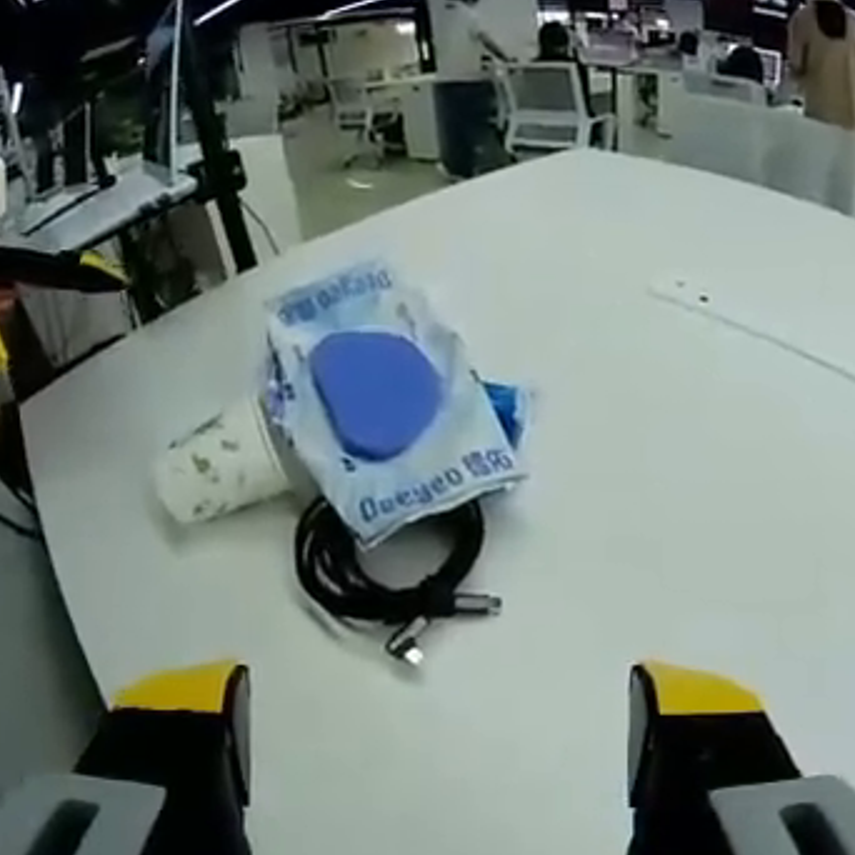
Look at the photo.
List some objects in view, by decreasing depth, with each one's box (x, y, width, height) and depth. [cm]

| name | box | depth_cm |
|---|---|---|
| office chair | [330, 78, 52, 90] | 427.2 |
| computer monitor | [582, 30, 56, 38] | 264.2 |
| office chair | [505, 62, 110, 96] | 242.3 |
| white paper cup | [155, 395, 135, 130] | 29.9 |
| white blue plastic package | [265, 262, 260, 286] | 29.2 |
| black coiled cable | [295, 498, 205, 167] | 28.4 |

